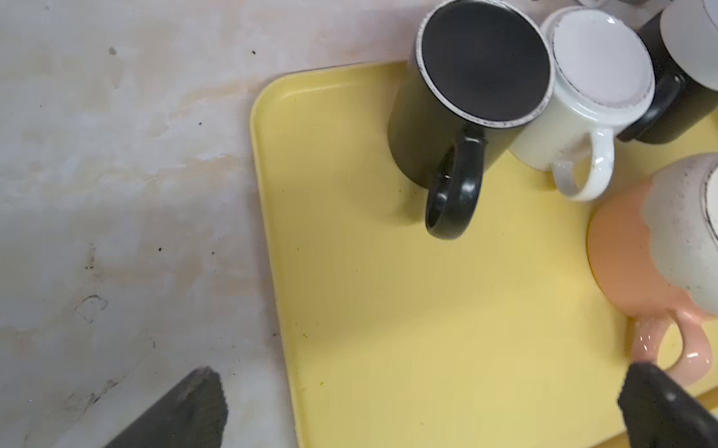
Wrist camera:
**Question:** How far apart, point to point, are point [335, 139] and point [5, 134] (cm)? Round it. Format: JSON
**Answer:** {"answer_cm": 20}

**Question:** Distance, point [399, 58] to point [643, 126] (cm)? Round it. Format: JSON
**Answer:** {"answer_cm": 18}

**Question:** Length of the straight line joining point [119, 118] and point [553, 231] (cm)? Round it. Format: JSON
**Answer:** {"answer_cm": 30}

**Question:** Need depth of point [399, 58] from the camera. Give it in cm. Round it. Format: JSON
**Answer:** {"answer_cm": 32}

